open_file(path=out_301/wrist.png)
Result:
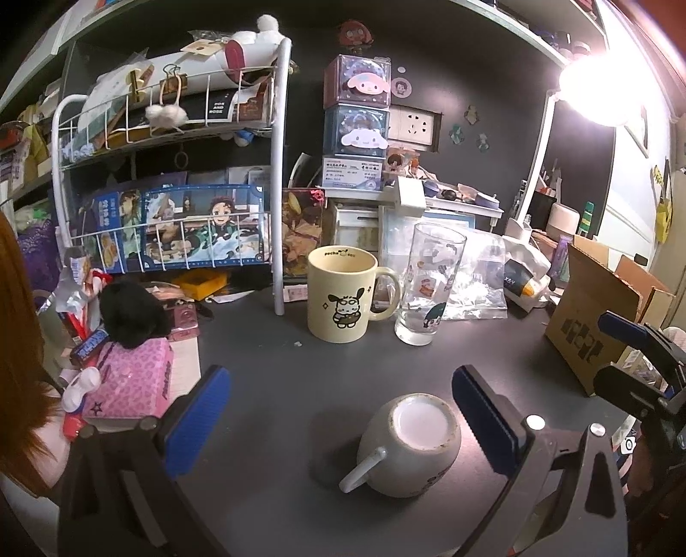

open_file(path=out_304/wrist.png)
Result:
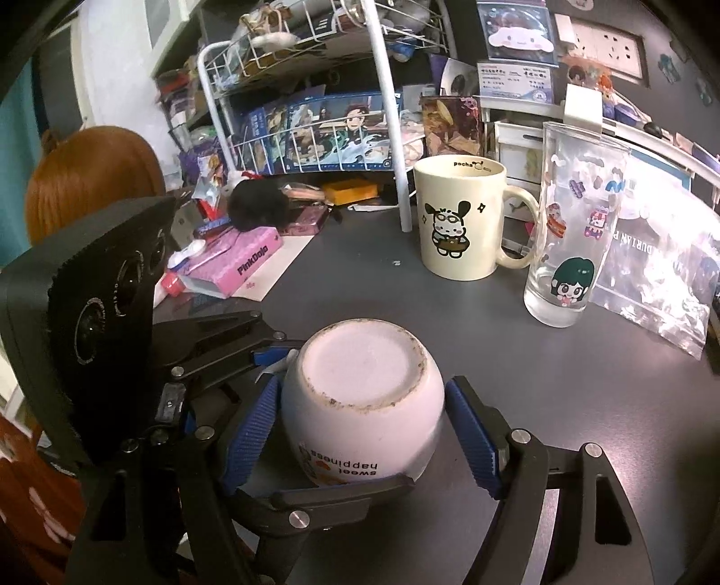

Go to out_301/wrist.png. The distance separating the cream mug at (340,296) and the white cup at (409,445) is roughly 17 cm.
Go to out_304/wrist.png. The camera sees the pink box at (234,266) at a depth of 28 cm.
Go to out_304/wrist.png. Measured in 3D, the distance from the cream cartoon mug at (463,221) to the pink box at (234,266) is 23 cm.
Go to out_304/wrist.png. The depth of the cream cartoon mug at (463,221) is 20 cm.
